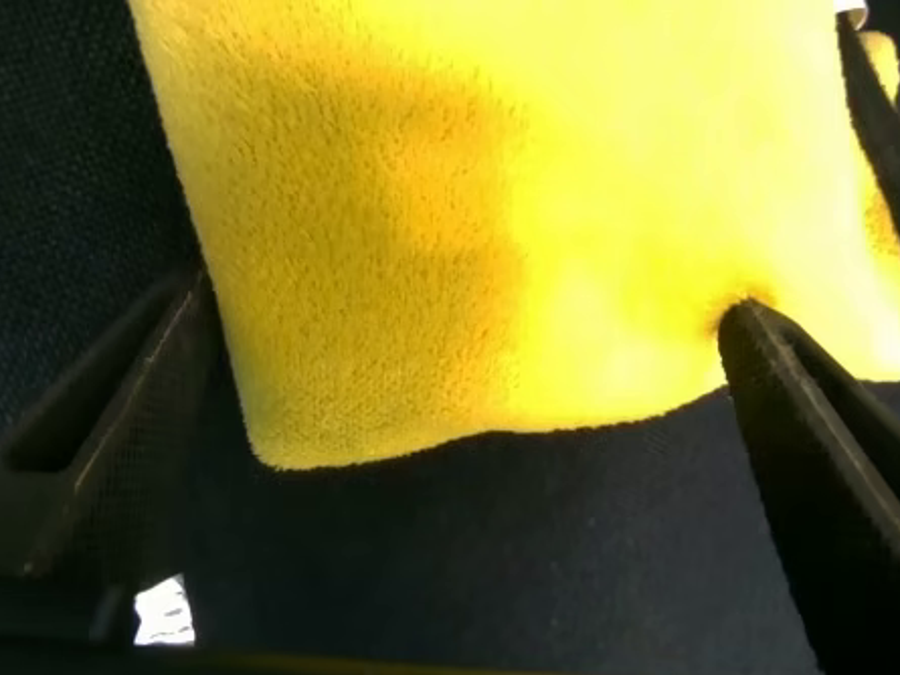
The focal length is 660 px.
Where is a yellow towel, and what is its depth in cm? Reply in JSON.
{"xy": [534, 203], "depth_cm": 10.6}
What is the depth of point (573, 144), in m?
0.105
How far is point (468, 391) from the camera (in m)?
0.111
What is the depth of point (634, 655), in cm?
21.5
